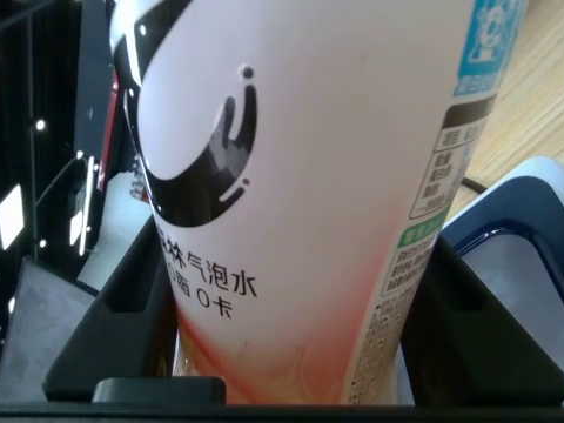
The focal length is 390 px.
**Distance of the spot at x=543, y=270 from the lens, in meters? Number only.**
0.114

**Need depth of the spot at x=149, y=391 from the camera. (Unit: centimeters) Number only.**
6.1

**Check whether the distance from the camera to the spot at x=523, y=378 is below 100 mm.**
Yep.

